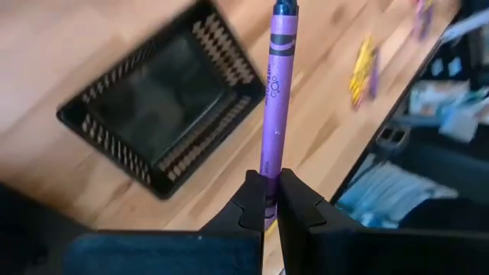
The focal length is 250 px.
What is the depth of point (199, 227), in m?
0.315
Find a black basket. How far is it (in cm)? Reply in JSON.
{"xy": [164, 121], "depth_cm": 26.1}
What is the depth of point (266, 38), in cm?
31.3
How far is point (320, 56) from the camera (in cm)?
37.4
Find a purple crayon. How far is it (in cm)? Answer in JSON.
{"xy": [267, 172], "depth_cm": 9.6}
